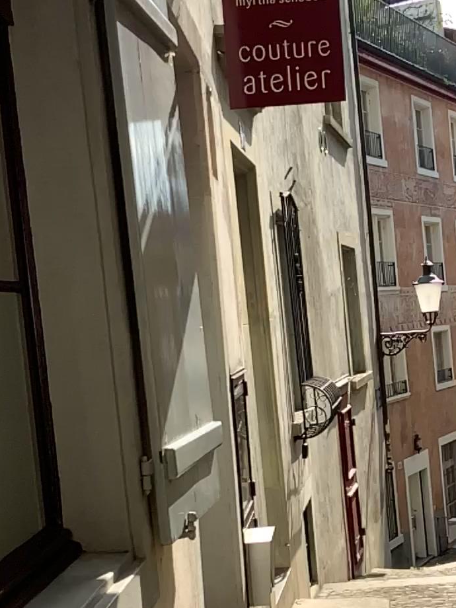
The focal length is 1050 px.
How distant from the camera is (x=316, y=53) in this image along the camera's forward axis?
13.4 feet

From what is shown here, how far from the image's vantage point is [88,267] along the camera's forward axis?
8.28 ft

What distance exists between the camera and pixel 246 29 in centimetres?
411

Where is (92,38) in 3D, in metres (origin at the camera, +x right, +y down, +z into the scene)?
(-0.32, -0.63, 2.59)

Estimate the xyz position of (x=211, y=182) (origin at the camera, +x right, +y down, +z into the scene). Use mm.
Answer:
(-67, -533, 4727)

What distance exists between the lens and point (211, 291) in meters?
4.70

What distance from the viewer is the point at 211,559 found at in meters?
4.71

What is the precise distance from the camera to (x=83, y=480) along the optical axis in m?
2.50

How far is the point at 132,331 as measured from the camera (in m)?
2.58

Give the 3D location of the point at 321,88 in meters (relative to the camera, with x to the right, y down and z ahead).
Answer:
(0.36, -0.83, 4.10)

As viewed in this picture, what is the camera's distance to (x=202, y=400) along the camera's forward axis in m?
4.63

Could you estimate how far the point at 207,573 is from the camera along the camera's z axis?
4644mm
